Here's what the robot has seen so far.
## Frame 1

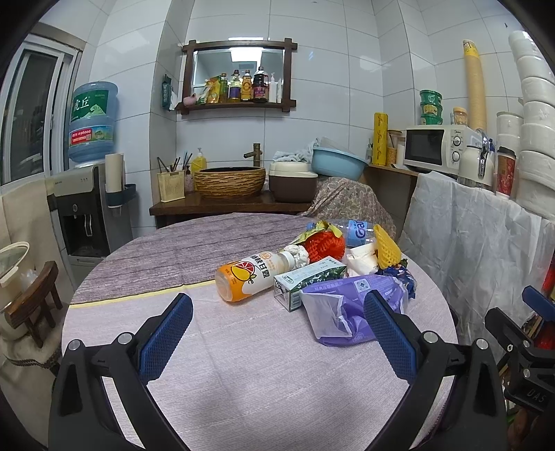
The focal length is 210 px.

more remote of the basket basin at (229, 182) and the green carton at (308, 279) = basket basin
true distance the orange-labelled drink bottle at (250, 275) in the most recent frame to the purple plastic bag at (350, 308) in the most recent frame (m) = 0.156
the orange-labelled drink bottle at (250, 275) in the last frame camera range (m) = 0.313
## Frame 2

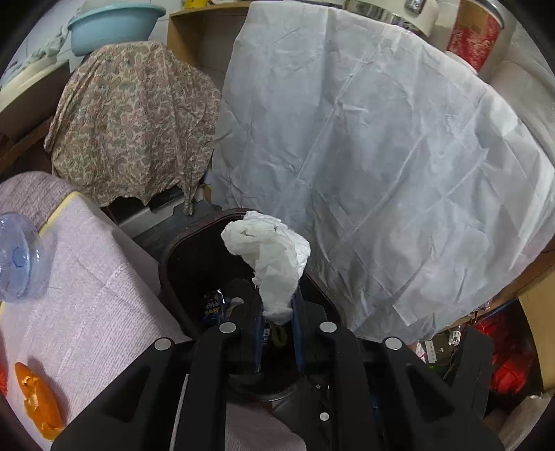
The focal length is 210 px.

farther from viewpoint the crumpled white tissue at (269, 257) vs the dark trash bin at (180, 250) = dark trash bin
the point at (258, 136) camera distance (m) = 0.431
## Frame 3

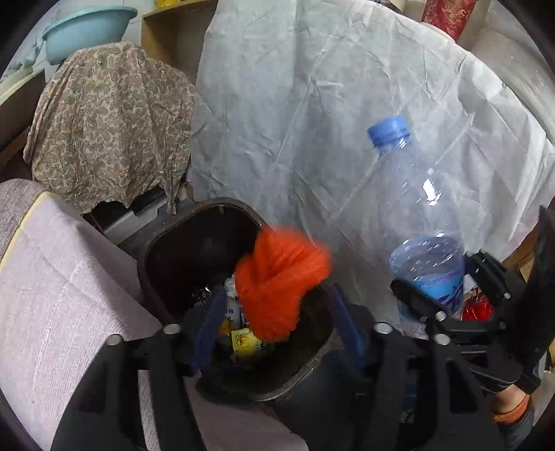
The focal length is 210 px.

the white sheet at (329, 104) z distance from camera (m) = 0.266
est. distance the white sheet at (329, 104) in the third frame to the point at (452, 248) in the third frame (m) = 0.255
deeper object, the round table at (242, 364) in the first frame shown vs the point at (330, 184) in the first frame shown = point at (330, 184) in the first frame shown
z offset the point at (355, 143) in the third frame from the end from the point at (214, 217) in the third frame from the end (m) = 0.644
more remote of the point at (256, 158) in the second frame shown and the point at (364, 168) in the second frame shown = point at (256, 158) in the second frame shown
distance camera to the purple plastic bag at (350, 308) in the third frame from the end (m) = 0.220
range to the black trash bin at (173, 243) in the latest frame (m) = 0.331
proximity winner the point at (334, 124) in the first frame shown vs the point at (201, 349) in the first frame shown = point at (201, 349) in the first frame shown
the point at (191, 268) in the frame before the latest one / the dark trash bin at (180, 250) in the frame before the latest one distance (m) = 0.073
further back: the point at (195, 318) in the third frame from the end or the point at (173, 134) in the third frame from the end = point at (173, 134) in the third frame from the end
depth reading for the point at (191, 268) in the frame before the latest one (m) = 0.393
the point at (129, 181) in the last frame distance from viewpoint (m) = 0.559
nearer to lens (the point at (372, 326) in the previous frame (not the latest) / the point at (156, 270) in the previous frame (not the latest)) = point at (156, 270) in the previous frame (not the latest)
